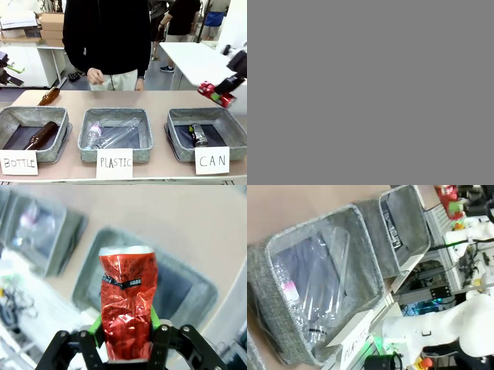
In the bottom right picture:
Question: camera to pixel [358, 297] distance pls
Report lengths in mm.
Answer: I'd say 654 millimetres.

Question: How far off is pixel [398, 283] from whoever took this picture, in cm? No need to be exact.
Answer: 81 centimetres, roughly.

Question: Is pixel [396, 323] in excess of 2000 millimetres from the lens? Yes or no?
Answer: no

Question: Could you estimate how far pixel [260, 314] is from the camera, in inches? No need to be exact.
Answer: Somewhere near 17 inches.

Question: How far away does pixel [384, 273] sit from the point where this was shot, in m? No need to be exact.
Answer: It's roughly 0.75 metres from the lens.

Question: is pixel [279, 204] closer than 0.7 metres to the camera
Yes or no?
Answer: yes

